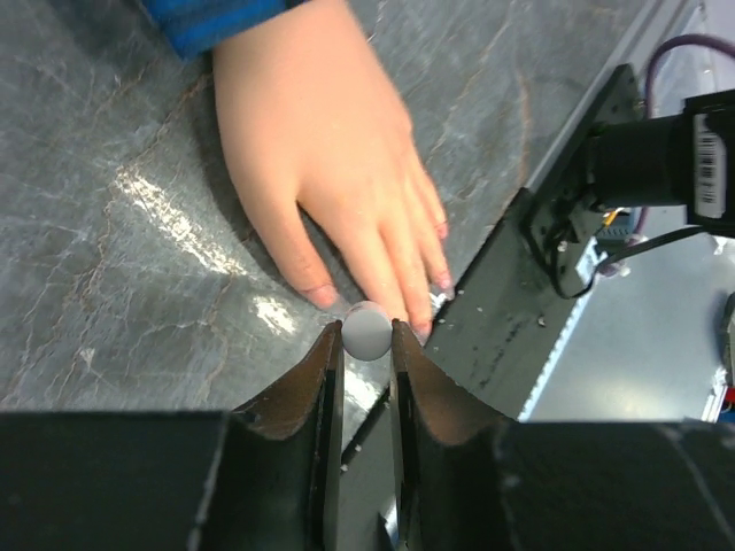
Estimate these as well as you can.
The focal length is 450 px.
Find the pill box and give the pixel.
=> Not in this picture
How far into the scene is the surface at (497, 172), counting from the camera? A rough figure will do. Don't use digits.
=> Two hundred eighty-nine millimetres
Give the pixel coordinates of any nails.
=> (441, 284)
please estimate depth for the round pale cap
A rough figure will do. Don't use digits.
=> One hundred thirty-eight millimetres
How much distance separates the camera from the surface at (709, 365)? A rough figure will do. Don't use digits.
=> Six hundred eighteen millimetres
